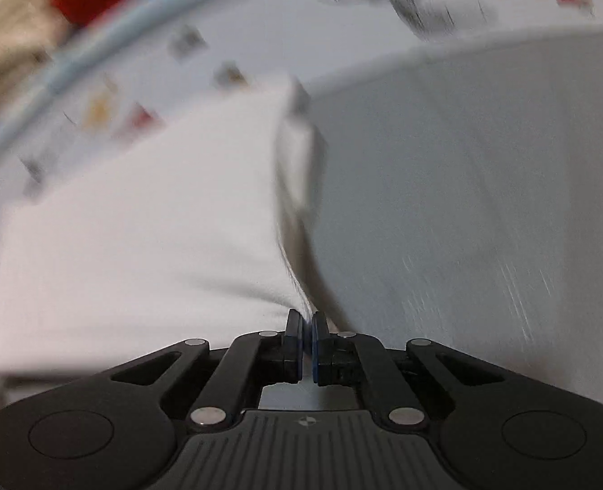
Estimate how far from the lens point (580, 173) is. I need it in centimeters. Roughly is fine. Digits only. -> 19
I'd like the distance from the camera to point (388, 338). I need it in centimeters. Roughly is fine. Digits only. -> 20
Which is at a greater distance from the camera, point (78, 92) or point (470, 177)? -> point (78, 92)
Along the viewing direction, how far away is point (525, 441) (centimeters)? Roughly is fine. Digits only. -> 4
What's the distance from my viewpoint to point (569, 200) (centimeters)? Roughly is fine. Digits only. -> 19
